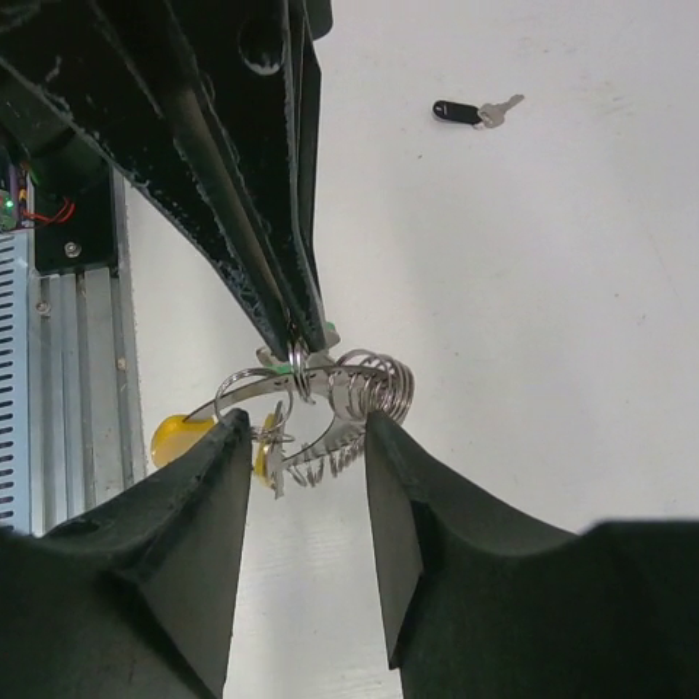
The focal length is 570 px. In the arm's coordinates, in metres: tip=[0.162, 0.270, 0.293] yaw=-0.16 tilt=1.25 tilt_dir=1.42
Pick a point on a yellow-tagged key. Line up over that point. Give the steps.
Yellow-tagged key: at (176, 433)
Spot straight below the gripper: (323, 517)
Error right in the picture: about -0.043 m
Error up in the picture: about 0.004 m
Picture right, in the arm's axes = (cos(yaw), sin(yaw)) = (cos(-0.16), sin(-0.16)) = (0.987, -0.159)
Picture up, in the arm's axes = (-sin(yaw), cos(yaw)) = (0.159, 0.987)
Move = error right * picture right + error up * picture up = -0.043 * (0.987, -0.159) + 0.004 * (0.159, 0.987) = (-0.042, 0.011) m
Goal = tip + move = (0.162, 0.270) + (-0.042, 0.011) = (0.120, 0.281) m
Length of the move = sqrt((-0.042)^2 + 0.011^2) = 0.043 m
Lined up before the move (within 0.02 m)? 0.043 >= 0.02, so no
